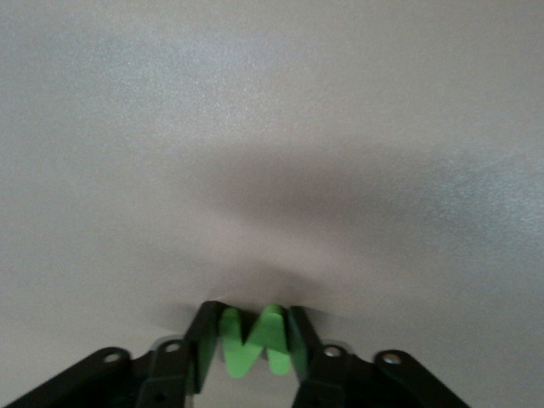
Query: What's the z-distance of the spot at pixel (453, 296) from the camera?
A: 9.5 centimetres
B: 14.6 centimetres
Result: B
Query: What's the z-distance of the spot at pixel (79, 326) from the camera?
A: 9.5 centimetres
B: 3.3 centimetres
C: 5.6 centimetres
D: 16.1 centimetres
Result: D
Query: What's the z-distance of the spot at pixel (464, 19) from the camera?
A: 22.1 centimetres
B: 12.4 centimetres
Result: B
Query: What's the z-distance of the spot at pixel (88, 123) from the camera?
A: 14.1 centimetres
B: 29.7 centimetres
Result: A
Query: What's the z-distance of the spot at pixel (288, 394) from the camera?
A: 16.1 centimetres
B: 24.9 centimetres
Result: A
Query: What's the z-distance of the spot at pixel (463, 314) from the camera?
A: 53.5 centimetres
B: 28.1 centimetres
C: 14.8 centimetres
Result: C
